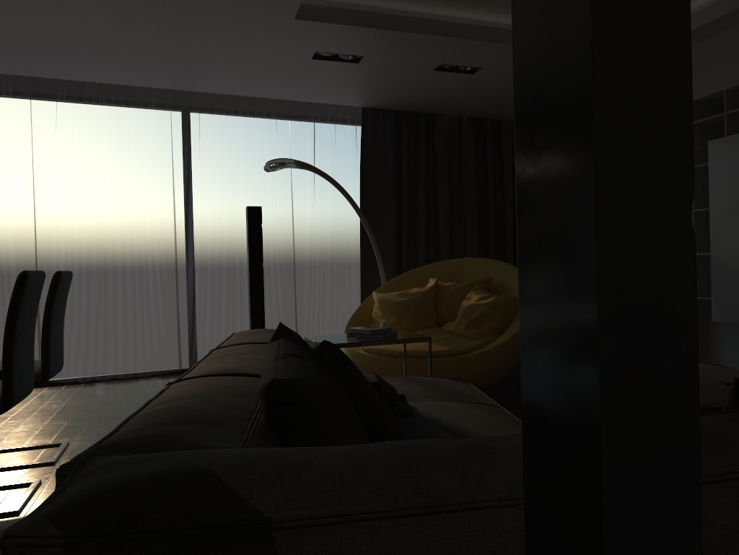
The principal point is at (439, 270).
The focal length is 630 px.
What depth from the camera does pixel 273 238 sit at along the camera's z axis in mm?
6223

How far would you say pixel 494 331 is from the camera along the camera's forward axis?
4.50 m

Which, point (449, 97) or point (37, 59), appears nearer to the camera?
point (37, 59)

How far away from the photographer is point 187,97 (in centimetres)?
592

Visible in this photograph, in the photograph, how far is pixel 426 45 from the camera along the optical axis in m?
4.49

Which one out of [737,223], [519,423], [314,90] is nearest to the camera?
[519,423]

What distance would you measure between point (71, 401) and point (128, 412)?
0.78 metres

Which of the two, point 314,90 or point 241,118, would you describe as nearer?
point 314,90

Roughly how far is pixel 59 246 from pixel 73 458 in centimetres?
520

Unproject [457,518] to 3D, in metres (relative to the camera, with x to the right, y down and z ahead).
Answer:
(0.02, 0.29, 0.74)

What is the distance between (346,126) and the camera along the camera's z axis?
6646mm

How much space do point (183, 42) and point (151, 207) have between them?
193 cm

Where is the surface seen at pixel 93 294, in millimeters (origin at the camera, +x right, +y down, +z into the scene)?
(-3026, 204, 5554)

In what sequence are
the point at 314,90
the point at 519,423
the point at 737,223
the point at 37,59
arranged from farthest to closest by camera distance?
the point at 314,90
the point at 37,59
the point at 737,223
the point at 519,423

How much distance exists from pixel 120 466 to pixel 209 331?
5.55 metres

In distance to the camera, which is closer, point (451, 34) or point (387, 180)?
point (451, 34)

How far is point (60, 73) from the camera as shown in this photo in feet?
16.1

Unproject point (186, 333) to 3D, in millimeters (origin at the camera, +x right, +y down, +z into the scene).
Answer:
(-2353, 579, 5909)

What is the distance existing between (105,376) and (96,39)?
2.89 m

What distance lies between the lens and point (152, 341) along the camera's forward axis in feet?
19.0

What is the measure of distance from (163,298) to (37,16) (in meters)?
2.70

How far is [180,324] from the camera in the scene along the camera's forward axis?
5.88m

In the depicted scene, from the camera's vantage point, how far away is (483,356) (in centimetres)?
422
